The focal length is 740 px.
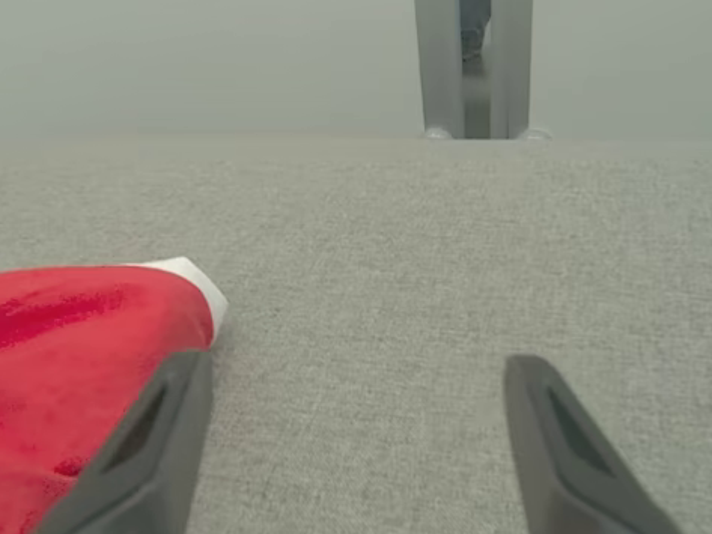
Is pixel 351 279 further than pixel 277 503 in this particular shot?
Yes

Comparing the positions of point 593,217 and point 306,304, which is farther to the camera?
point 593,217

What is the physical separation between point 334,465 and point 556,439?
12.2 centimetres

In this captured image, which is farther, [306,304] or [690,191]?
[690,191]

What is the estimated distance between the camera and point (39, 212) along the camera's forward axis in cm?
35.2

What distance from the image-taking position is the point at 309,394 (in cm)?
22.5

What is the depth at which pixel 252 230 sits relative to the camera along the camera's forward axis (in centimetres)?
31.2

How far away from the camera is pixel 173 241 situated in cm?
31.2

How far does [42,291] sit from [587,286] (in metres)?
0.176

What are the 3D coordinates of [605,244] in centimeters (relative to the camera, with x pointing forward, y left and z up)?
(27.8, -9.2, 0.8)

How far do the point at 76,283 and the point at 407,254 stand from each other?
123 mm

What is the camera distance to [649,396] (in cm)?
21.1

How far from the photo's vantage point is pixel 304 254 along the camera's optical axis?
0.291m

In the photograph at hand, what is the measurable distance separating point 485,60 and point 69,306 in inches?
20.13

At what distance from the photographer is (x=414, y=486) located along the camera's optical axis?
19.3 centimetres

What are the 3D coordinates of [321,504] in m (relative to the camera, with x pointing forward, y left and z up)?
(0.192, 0.009, -0.063)

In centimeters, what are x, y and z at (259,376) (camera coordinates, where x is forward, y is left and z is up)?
(23.4, 3.1, -3.5)

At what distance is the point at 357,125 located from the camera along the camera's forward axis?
2.325 feet

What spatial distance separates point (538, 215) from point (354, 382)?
11.8 centimetres

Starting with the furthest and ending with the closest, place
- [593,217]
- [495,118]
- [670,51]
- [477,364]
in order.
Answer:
[495,118] > [670,51] > [593,217] > [477,364]

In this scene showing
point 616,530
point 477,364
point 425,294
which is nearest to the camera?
point 616,530

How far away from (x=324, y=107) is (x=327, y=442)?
0.539m

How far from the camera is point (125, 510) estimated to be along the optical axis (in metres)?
0.076
